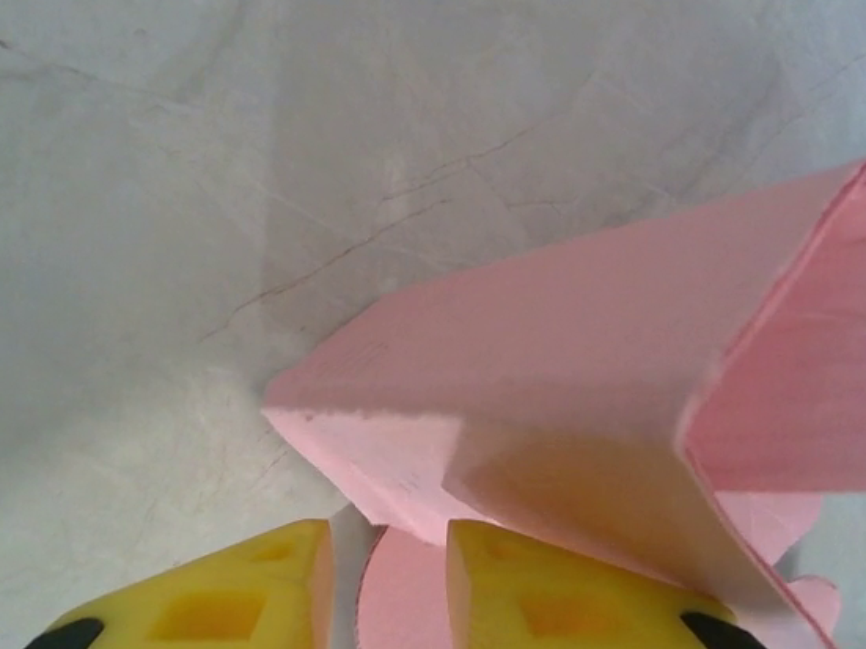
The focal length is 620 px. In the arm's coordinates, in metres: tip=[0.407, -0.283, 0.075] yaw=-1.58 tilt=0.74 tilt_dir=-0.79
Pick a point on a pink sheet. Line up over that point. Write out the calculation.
Pink sheet: pixel (601, 393)
Going straight down, the gripper lands at: (264, 491)
Error right in the image ≈ 0.001 m
Error up in the image ≈ 0.026 m
Image right, in the arm's axes = (cos(yaw), sin(yaw)) = (cos(-1.58), sin(-1.58)) = (-0.009, -1.000)
Image up, in the arm's axes = (-sin(yaw), cos(yaw)) = (1.000, -0.009)
Move = error right × image right + error up × image up = 0.001 × (-0.009, -1.000) + 0.026 × (1.000, -0.009) = (0.026, -0.001) m
New position = tip + move = (0.407, -0.283) + (0.026, -0.001) = (0.433, -0.284) m
Length of the move = √(0.026² + (-0.001)²) = 0.026 m
Lined up before the move (within 0.02 m)? 0.026 ≥ 0.02, so no
